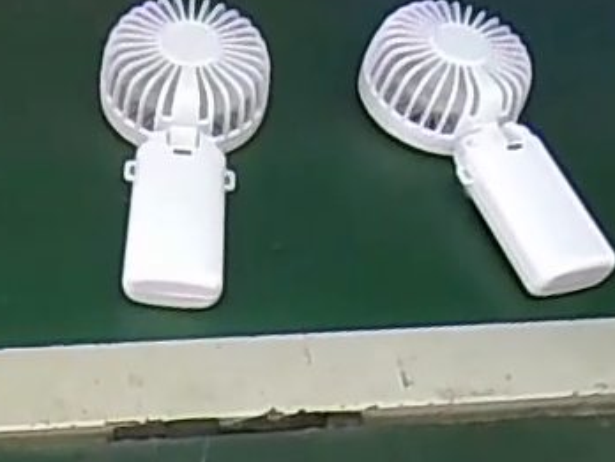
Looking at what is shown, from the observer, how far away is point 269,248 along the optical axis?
0.49 m

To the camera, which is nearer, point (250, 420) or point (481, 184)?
point (250, 420)

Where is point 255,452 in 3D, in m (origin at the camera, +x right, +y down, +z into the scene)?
(-0.021, 0.091, 0.415)

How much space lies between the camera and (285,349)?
442mm

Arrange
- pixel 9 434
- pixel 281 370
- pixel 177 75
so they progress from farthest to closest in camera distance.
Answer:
pixel 177 75 → pixel 281 370 → pixel 9 434

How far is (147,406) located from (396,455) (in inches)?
4.20

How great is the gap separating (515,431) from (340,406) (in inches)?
3.02

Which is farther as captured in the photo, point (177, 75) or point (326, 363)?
point (177, 75)

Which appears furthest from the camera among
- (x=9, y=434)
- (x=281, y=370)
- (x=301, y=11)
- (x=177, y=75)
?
(x=301, y=11)

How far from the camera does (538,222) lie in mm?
510

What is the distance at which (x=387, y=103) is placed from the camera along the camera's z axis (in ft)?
1.81

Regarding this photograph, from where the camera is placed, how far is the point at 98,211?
0.47 metres

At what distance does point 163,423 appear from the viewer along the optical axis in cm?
41.1

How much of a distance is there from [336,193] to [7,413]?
0.21m

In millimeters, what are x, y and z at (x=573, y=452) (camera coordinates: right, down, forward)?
(111, 93, 443)

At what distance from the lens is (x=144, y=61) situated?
50.8cm

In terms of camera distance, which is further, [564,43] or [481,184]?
[564,43]

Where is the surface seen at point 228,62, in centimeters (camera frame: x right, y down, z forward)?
(-4.0, -8.6, 51.8)

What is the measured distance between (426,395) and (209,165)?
14.8 centimetres

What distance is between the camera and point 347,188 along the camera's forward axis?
53.3 centimetres

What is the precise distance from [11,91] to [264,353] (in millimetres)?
379

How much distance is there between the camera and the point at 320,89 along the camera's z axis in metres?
0.57

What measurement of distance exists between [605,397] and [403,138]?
0.564ft
